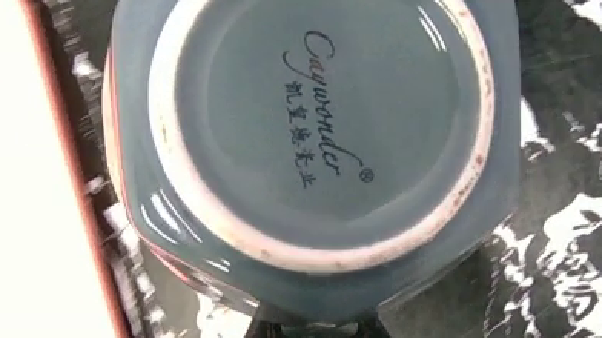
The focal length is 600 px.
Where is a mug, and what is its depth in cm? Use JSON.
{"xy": [314, 72], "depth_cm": 7.9}
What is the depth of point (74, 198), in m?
0.241
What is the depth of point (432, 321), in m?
0.230
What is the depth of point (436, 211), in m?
0.080
